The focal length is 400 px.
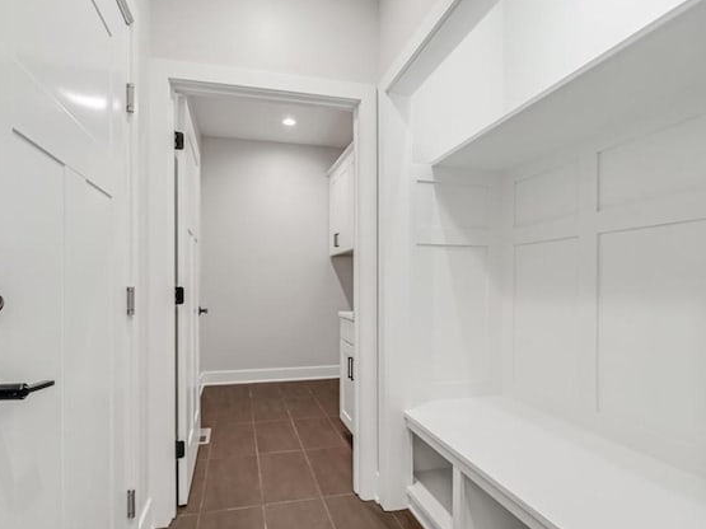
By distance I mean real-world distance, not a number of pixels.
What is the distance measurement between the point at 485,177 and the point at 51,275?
75.2 inches

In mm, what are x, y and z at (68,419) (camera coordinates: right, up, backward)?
(-704, -382, -959)

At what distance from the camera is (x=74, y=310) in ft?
3.27

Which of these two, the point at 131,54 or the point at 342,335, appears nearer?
the point at 131,54

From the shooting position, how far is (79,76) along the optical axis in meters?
1.03

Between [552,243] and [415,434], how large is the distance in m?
1.07

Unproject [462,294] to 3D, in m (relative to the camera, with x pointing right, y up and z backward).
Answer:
(0.56, -0.15, -2.07)

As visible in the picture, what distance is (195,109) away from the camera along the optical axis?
141 inches

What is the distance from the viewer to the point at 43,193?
33.1 inches

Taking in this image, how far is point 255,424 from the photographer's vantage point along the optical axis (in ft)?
9.84

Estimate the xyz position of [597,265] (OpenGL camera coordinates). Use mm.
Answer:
(953, -4, -1608)

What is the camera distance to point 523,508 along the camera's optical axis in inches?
44.8

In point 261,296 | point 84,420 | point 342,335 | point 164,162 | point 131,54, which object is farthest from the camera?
point 261,296

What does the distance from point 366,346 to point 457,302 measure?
20.2 inches

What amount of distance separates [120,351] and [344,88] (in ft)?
5.03

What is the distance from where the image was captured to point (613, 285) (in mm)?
1542

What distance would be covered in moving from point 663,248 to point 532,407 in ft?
2.99

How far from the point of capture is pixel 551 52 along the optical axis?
5.67ft

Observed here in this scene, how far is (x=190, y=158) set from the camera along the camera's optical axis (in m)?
2.25

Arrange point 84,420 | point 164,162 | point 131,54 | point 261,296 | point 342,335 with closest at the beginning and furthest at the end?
point 84,420, point 131,54, point 164,162, point 342,335, point 261,296

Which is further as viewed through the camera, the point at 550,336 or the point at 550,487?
the point at 550,336

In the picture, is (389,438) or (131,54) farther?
(389,438)

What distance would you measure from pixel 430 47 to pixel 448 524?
6.21ft
